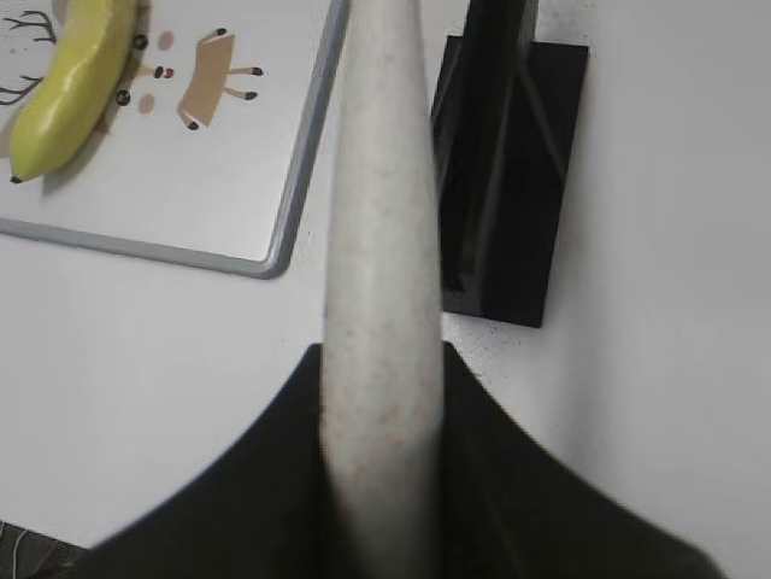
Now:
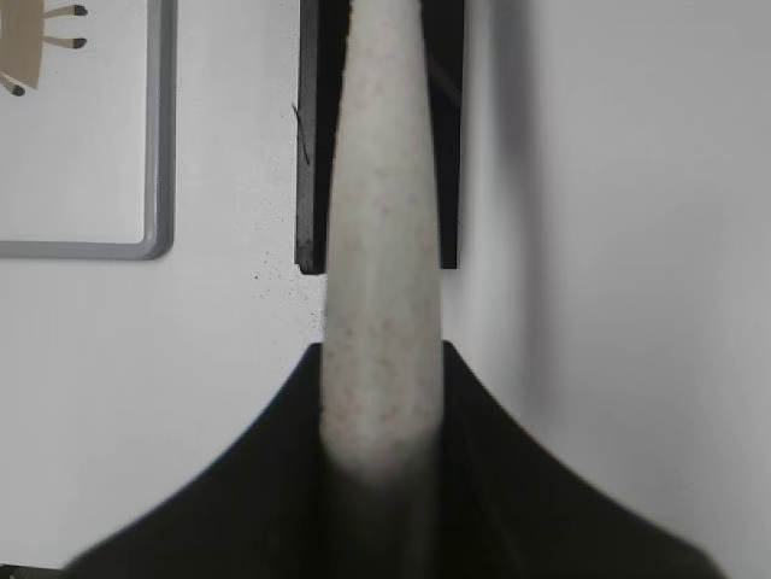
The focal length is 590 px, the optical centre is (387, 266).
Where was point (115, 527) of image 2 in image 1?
hidden
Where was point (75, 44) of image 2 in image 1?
[247, 96]
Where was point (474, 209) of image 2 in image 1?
[565, 276]
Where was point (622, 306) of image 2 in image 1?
[705, 392]
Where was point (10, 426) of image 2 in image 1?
[109, 407]
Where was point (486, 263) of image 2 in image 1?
[571, 328]
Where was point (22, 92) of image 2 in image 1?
[196, 127]
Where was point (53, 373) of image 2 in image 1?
[159, 365]
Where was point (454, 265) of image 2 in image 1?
[538, 325]
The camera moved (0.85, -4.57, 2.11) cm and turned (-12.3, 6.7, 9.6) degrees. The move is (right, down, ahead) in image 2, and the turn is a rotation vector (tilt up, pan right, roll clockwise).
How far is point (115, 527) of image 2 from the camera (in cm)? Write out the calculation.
Same point in image 1: hidden, so can't triangulate
Estimated depth ≈ 30.4 cm
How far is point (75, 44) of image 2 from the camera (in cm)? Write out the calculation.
Same point in image 1: (247, 96)
Lens distortion: small
Corrected for the turn = (247, 96) rotated by (12.3, -6.7, -9.6) degrees = (114, -26)
Parallax in y = -26 − 44 = -70 px
Pixels from centre = -26 − 266 = -292 px
Depth = (focal length × move down − pixels from centre × move ahead) ÷ parallax = (590 × (-4.57) − (-292) × 2.11) ÷ (-70) = (-2696.3 − (-616.12)) ÷ (-70) = -2080.18 ÷ (-70) = 29.7 cm
